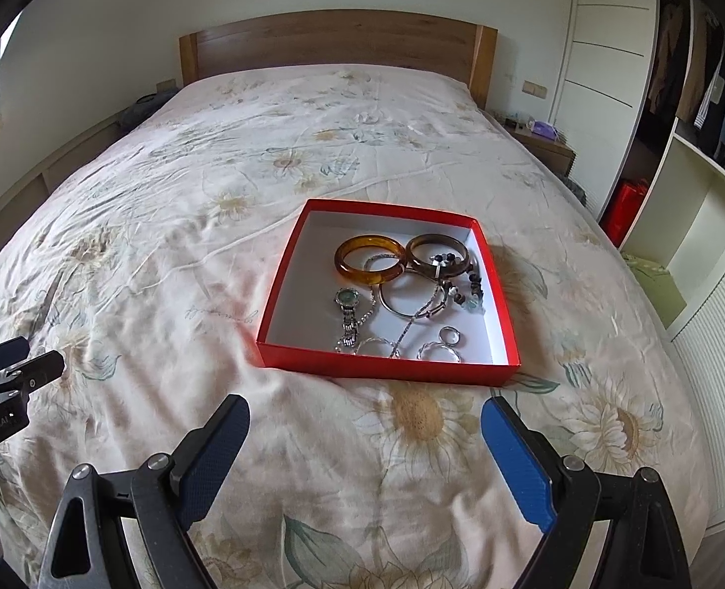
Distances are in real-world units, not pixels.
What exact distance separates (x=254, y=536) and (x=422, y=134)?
32.63 inches

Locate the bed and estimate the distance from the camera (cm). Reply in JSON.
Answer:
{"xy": [158, 223], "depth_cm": 39.0}

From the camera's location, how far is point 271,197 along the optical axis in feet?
1.381

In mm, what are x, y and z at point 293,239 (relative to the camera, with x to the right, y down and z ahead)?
(-68, -55, 296)

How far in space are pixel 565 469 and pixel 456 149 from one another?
69.9 centimetres

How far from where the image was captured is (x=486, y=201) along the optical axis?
0.435 meters

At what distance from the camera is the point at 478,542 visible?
14.6cm

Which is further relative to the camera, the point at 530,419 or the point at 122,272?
the point at 122,272

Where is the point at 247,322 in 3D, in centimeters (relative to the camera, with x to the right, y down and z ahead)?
(-10.6, 2.4, 26.7)

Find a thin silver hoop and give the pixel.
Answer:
[407, 298]

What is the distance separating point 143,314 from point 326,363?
0.722 ft

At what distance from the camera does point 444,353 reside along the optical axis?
25.9 centimetres

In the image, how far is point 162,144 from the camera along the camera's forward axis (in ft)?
2.299

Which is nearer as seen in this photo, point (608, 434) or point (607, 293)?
point (608, 434)

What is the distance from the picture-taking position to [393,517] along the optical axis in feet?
0.526

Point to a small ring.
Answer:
(450, 336)

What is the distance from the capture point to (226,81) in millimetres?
1161

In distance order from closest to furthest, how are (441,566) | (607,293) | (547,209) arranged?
(441,566) → (607,293) → (547,209)

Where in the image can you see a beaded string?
(466, 287)

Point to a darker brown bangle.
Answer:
(438, 255)

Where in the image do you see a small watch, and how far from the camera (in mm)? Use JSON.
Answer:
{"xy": [348, 317], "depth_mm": 275}

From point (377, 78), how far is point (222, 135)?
0.847 meters

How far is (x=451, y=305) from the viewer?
0.298m
